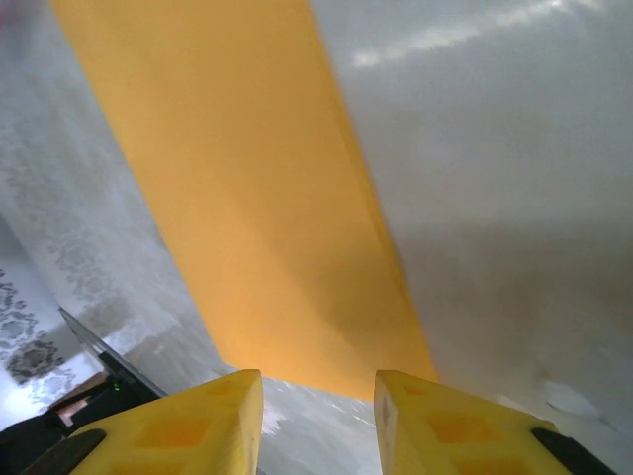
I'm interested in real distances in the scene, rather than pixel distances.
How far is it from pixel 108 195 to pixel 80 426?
13.05 inches

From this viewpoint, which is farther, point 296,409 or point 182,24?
point 296,409

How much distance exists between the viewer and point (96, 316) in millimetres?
404

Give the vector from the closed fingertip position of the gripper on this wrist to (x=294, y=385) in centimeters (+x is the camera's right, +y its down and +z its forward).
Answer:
(-0.9, 1.7, 4.8)

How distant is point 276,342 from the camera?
13.4 centimetres

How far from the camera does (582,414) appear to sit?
0.066 metres

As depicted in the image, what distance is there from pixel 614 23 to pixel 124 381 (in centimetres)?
50.3

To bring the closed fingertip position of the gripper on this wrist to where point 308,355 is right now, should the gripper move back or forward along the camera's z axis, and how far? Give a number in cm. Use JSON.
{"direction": "forward", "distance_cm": 2.9}

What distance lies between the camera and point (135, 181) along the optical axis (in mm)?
150

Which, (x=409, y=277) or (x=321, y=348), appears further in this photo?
(x=321, y=348)

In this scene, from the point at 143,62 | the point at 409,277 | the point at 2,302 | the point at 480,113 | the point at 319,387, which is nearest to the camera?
the point at 480,113

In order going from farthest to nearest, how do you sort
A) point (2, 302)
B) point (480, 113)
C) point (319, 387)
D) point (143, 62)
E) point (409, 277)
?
point (2, 302) > point (319, 387) > point (143, 62) > point (409, 277) > point (480, 113)

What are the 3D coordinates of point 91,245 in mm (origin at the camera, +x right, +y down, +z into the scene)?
(-150, 3, 257)

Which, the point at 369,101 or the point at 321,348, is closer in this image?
the point at 369,101

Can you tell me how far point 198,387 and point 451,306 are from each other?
53 millimetres

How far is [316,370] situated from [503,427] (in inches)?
2.65

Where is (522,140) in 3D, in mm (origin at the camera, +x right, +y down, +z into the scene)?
(27, -14, 51)

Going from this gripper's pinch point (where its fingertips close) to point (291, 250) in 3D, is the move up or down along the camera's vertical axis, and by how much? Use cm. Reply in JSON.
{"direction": "up", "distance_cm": 3.3}

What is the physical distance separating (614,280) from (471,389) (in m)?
0.039

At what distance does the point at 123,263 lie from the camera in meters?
0.224

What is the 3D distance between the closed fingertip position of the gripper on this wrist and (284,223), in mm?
41

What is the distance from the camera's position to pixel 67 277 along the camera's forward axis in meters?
0.414

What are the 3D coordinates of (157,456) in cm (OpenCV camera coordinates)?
(-2.4, 3.2, 5.8)

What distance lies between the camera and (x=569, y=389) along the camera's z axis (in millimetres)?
65

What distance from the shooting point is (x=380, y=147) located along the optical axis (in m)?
0.067

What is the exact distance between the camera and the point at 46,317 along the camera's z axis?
0.636m

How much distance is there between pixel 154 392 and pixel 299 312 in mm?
326
